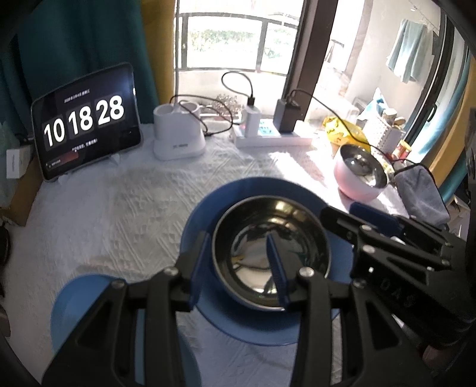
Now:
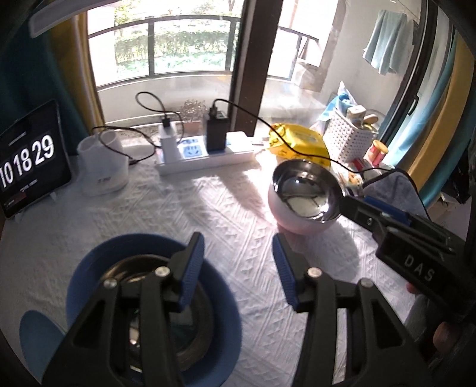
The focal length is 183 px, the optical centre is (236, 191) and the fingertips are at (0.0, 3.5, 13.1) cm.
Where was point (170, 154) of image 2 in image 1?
[253, 128]
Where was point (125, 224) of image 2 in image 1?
[211, 184]
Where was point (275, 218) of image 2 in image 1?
[341, 186]
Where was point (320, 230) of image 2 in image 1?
[371, 199]
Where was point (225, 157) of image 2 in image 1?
[292, 139]
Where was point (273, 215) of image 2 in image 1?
[338, 184]
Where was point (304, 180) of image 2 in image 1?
[357, 162]
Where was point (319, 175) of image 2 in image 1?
[368, 159]
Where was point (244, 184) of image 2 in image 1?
[309, 162]
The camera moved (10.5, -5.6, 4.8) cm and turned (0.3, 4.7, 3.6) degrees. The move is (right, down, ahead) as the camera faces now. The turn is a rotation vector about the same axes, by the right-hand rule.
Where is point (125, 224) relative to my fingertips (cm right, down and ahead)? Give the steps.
Match in image 1: (211, 184)
Lens distortion: too large to triangulate
Estimated depth ~ 23.9 cm
Right of the camera ~ -17.0 cm
Down from the camera ~ 4.9 cm
Offset = (right, down, depth) - fingertips = (-17.0, 4.9, 23.9) - (0.0, 3.5, 13.1) = (-17.0, 1.4, 10.8) cm
Would the fingertips close on that exact spot? no
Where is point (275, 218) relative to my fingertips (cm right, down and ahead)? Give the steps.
Match in image 1: (341, 186)
Lens distortion: too large to triangulate
Estimated depth ~ 24.5 cm
Right of the camera ~ 5.4 cm
Down from the camera ~ 3.6 cm
Offset = (right, down, depth) - fingertips = (5.4, 3.6, 24.5) - (0.0, 3.5, 13.1) = (5.4, 0.1, 11.4) cm
Would the fingertips close on that exact spot? no
